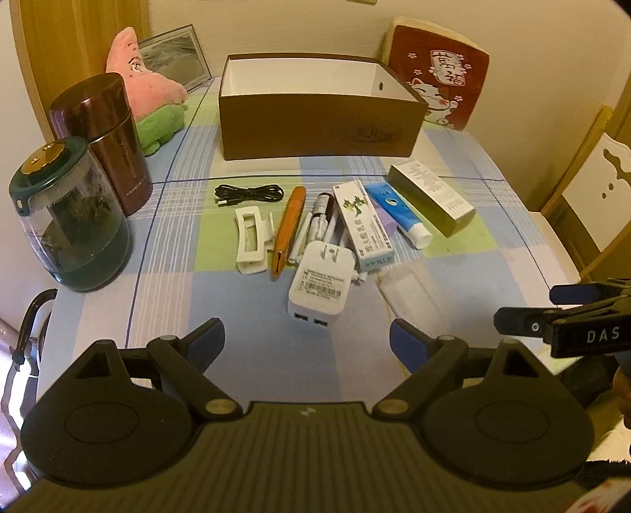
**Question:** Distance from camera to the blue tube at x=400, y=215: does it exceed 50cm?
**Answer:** nope

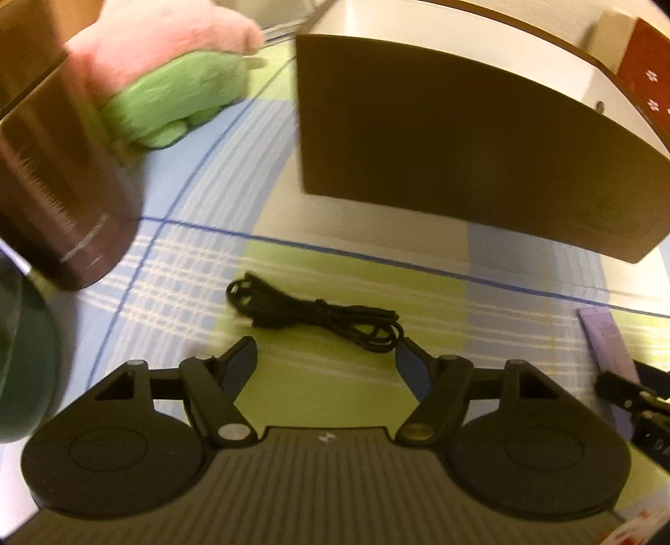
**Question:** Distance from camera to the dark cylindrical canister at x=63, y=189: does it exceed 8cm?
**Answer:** yep

